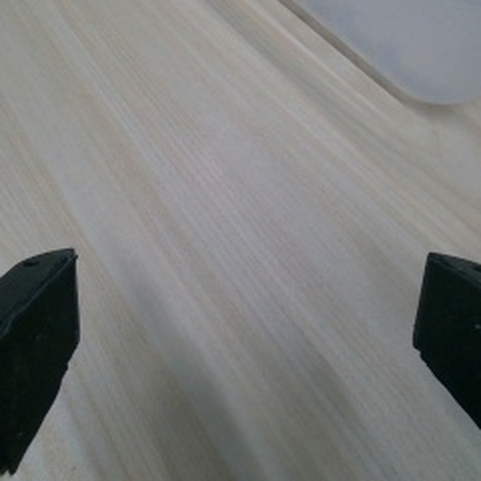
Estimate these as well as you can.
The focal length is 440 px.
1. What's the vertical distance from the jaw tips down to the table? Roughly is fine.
3 centimetres
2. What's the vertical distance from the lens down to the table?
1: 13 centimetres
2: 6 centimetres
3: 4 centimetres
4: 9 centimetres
1: 13 centimetres
